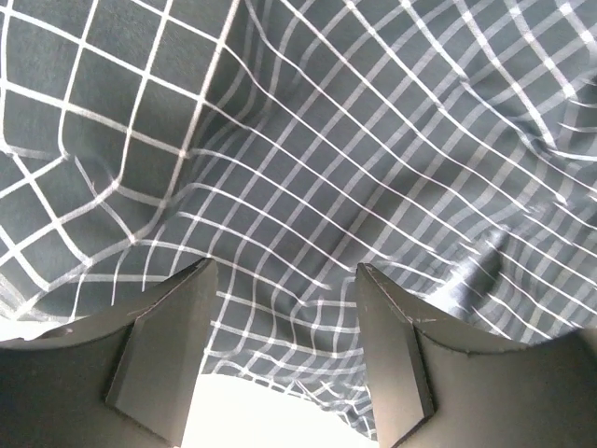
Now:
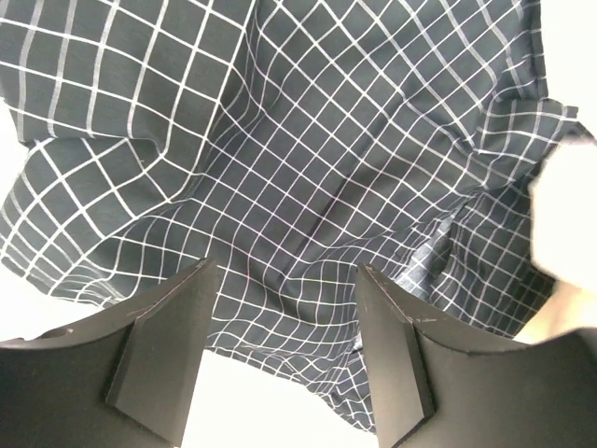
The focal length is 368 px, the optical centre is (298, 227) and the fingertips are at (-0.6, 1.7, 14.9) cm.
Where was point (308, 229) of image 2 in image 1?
[329, 246]
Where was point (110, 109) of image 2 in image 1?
[29, 117]
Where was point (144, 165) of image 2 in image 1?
[97, 190]
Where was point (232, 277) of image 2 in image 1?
[234, 304]
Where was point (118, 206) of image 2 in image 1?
[63, 247]
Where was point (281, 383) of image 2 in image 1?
[291, 401]
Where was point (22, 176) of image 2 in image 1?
out of view
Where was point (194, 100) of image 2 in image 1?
[167, 96]
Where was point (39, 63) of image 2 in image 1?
out of view
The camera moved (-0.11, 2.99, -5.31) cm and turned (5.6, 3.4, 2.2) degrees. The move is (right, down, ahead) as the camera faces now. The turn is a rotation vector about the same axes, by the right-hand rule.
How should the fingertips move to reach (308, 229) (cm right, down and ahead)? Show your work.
In image 1: (329, 246)
Lens distortion: small
Without the rotation = (329, 246) rotated by (-5.6, -3.4, -2.2) degrees = (309, 281)
Parallax in y = 281 - 229 = 52 px
Pixels from centre = 281 - 227 = 54 px
Depth = (focal length * move down - pixels from centre * move ahead) / parallax = (368 * 2.99 - 54 * (-5.31)) / 52 = (1100.32 - (-286.74)) / 52 = 1387.06 / 52 = 26.7 cm
Right of the camera = (x - centre x) * depth / focal length = (308 - 298) * 26.7 / 368 = 0.7 cm
Down from the camera = (y - centre y) * depth / focal length = (229 - 227) * 26.7 / 368 = 0.1 cm
Offset = (right, down, depth) - fingertips = (0.7, 0.1, 26.7) - (-0.6, 1.7, 14.9) = (1.3, -1.6, 11.8) cm
Between the fingers? no
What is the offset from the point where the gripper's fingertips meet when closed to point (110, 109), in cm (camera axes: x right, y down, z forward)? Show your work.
In image 1: (29, 117)
Lens distortion: small
Without the rotation = (29, 117) rotated by (-5.6, -3.4, -2.2) degrees = (-3, 162)
Parallax in x = -3 - 110 = -113 px
Pixels from centre = -3 - 298 = -301 px
Depth = (focal length * move right - pixels from centre * move ahead) / parallax = (368 * (-0.11) - (-301) * (-5.31)) / (-113) = (-40.48 - 1598.31) / (-113) = -1638.79 / (-113) = 14.5 cm
Right of the camera = (x - centre x) * depth / focal length = (110 - 298) * 14.5 / 368 = -7.4 cm
Down from the camera = (y - centre y) * depth / focal length = (109 - 227) * 14.5 / 368 = -4.6 cm
Offset = (right, down, depth) - fingertips = (-7.4, -4.6, 14.5) - (-0.6, 1.7, 14.9) = (-6.8, -6.3, -0.4) cm
Between the fingers? no
